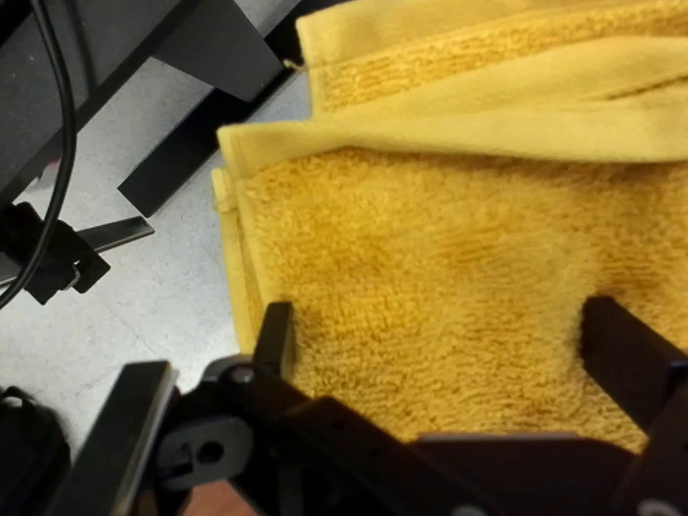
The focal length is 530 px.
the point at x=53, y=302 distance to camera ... 0.950m
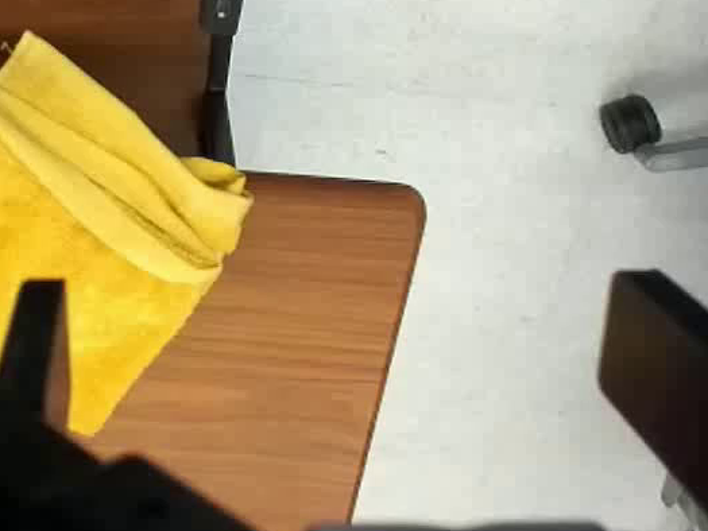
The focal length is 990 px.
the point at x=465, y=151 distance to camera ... 1.245m
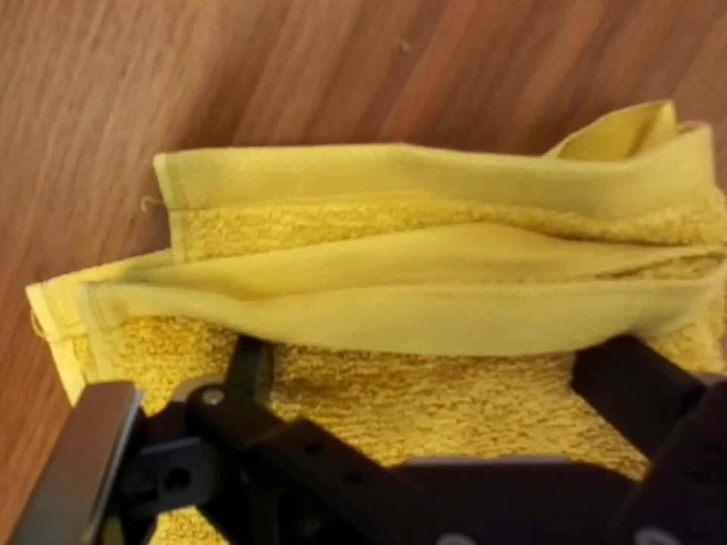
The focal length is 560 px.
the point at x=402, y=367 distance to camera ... 0.153m
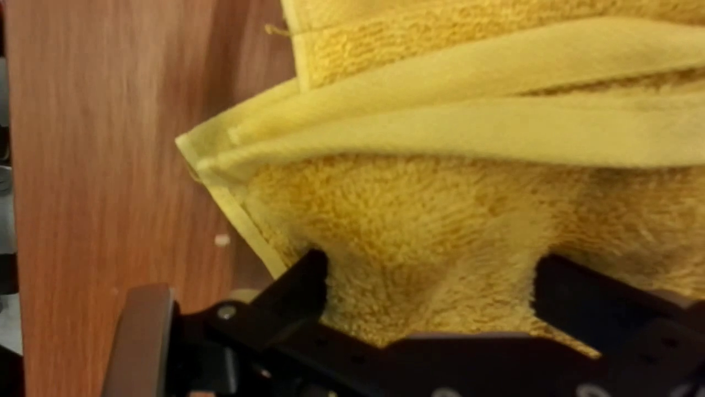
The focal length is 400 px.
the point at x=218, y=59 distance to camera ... 0.121m
